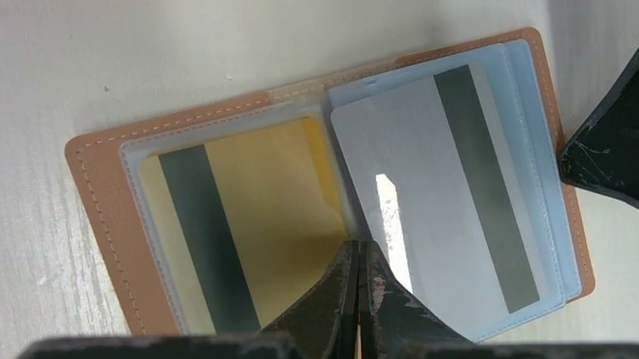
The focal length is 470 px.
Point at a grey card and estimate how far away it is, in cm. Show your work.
Position in the image: (420, 137)
Opposite edges: (404, 85), (486, 325)
Apparent size = √((486 - 404)² + (325 - 85)²) = 254 px
Actual size ≈ 8.6 cm
Distance from the camera = focal length · actual size / apparent size = 470 · 8.6 / 254 = 15.9 cm
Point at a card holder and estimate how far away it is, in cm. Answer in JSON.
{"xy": [109, 153], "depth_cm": 12.9}
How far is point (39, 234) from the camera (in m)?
0.131
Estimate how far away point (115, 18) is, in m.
0.133
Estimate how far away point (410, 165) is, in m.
0.150
